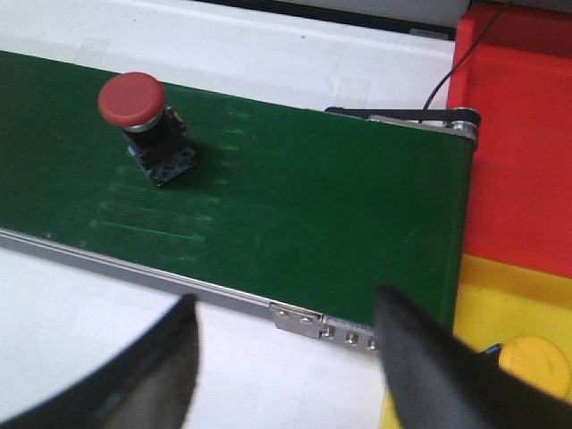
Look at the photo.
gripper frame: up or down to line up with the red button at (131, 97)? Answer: up
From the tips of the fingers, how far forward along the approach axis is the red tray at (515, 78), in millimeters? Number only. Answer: 341
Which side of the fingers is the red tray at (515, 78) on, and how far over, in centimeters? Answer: 21.5 to the right
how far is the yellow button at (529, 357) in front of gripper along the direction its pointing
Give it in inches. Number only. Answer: 4.1
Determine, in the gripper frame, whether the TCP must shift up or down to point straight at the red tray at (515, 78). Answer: up
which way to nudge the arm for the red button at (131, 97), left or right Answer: left
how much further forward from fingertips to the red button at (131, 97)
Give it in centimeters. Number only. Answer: 15.6
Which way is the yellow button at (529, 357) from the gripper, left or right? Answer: right
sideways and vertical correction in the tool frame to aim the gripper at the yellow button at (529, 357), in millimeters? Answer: 133 to the right, 95 down
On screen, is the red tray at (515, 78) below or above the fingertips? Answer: above
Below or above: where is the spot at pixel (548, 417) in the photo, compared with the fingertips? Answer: below
